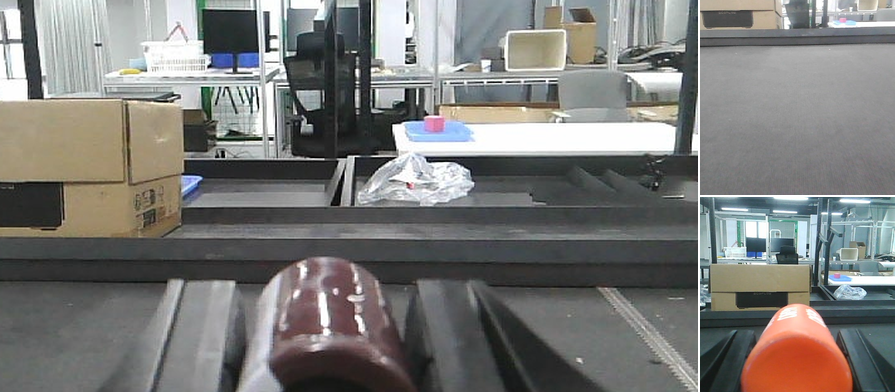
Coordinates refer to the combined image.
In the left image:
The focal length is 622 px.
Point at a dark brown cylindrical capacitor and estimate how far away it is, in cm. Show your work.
Pixel: (324, 367)
Edges: (243, 367), (409, 367)
Size in the image = 409 − 243 = 166 px
Real size ≈ 2.4 cm
Depth = focal length × real size ÷ size in the image = 622 × 2.4 ÷ 166 = 9.0 cm
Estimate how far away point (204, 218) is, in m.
1.173
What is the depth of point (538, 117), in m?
2.744
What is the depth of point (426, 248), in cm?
92.0
